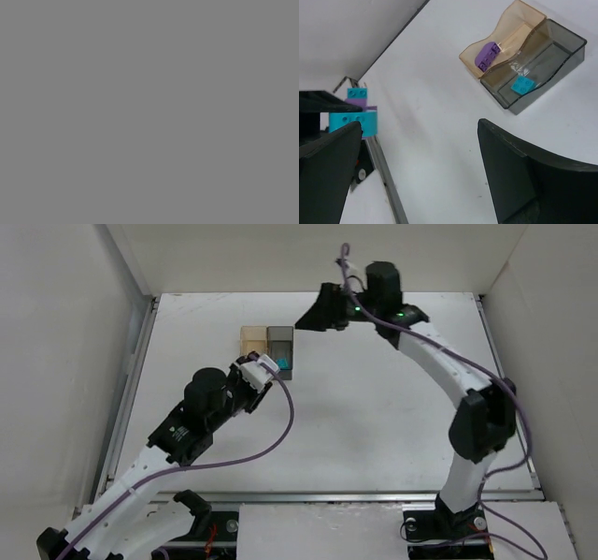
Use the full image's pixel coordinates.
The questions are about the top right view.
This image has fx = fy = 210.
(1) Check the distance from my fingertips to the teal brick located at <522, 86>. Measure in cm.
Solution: 31.2
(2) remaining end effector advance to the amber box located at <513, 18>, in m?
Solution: 0.325
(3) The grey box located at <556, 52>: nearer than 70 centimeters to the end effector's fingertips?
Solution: yes
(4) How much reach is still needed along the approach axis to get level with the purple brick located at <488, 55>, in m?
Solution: 0.277
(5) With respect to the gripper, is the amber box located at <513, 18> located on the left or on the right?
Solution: right
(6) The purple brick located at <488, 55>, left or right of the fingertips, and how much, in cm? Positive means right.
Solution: 13.9
